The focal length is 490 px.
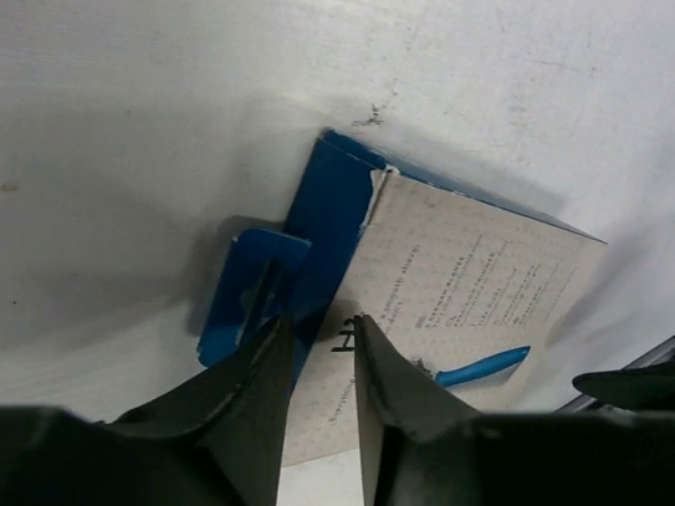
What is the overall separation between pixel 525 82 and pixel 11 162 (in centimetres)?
19.1

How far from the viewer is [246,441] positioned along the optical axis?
8.3 cm

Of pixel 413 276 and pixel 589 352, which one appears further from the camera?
pixel 589 352

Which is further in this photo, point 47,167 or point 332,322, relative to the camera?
point 332,322

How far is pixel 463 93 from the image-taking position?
0.625 feet

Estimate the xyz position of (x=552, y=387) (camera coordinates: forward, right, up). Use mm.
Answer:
(449, 201, -126)

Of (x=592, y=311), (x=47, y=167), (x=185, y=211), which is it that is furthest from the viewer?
(x=592, y=311)

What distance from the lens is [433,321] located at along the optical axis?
18.4 centimetres

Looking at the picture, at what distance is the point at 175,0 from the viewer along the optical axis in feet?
0.383

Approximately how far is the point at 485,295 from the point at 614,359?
44.7cm

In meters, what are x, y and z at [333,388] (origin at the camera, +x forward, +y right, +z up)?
(0.167, -0.001, -0.046)

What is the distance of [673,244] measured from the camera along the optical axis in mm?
466

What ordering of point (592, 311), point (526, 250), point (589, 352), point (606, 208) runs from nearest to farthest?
point (526, 250)
point (606, 208)
point (592, 311)
point (589, 352)

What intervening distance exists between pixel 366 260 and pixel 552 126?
0.495 feet

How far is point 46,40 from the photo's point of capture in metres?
0.105

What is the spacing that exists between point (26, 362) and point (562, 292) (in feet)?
0.762

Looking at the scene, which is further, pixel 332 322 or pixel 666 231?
pixel 666 231

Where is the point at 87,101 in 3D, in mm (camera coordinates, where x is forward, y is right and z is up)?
(115, -59, 36)

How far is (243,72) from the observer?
13.5 cm

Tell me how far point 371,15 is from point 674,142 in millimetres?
299

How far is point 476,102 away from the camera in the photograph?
0.197 meters

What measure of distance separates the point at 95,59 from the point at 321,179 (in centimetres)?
6.9

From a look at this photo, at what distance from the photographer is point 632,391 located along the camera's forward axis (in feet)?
1.054
